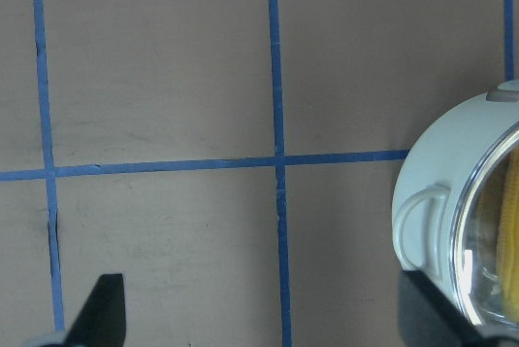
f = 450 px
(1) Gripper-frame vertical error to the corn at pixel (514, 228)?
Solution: It's 2.5 in down.
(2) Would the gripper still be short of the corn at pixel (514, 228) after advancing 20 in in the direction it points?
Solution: no
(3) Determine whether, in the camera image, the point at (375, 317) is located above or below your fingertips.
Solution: The point at (375, 317) appears below the fingertips in the camera image.
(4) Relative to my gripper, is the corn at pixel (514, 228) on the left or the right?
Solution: For the corn at pixel (514, 228), it's right.
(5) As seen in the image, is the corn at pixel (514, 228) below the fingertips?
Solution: No.
